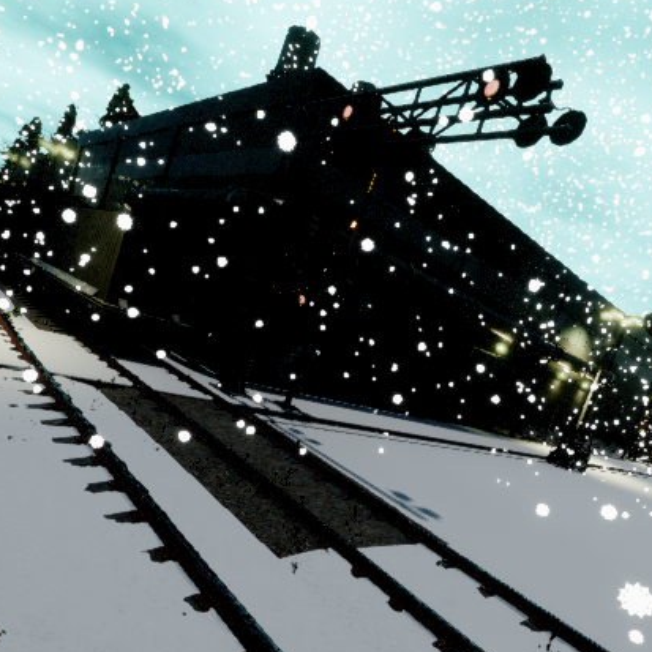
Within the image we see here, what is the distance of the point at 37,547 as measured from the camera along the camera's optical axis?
15.1ft

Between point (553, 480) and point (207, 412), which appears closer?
point (207, 412)

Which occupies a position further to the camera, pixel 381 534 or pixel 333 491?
pixel 333 491

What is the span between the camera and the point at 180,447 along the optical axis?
916cm

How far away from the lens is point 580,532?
13273 mm

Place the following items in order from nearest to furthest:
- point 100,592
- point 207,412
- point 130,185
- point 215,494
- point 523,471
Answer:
point 100,592
point 215,494
point 207,412
point 523,471
point 130,185

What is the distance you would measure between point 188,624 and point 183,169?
23.7 m

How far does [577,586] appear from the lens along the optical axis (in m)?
8.95

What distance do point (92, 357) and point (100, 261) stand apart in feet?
12.2

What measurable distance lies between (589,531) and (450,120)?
11.5 metres

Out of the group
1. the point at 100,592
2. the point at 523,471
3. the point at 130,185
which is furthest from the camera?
the point at 130,185

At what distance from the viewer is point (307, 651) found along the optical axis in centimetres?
430

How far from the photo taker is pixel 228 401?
1310cm

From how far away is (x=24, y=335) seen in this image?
1378 cm

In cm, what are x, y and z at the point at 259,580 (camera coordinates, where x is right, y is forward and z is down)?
(-73, 530, 283)

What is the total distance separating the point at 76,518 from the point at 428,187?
20301mm

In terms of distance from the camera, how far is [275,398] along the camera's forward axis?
1699 cm

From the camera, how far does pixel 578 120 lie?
410 inches

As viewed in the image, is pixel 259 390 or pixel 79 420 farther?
pixel 259 390

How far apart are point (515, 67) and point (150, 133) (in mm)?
23905

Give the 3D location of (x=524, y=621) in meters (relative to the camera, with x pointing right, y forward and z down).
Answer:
(2.70, 6.47, 4.02)

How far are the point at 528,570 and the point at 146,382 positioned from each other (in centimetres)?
974

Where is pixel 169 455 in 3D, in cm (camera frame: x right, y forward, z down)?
(-276, 867, 232)
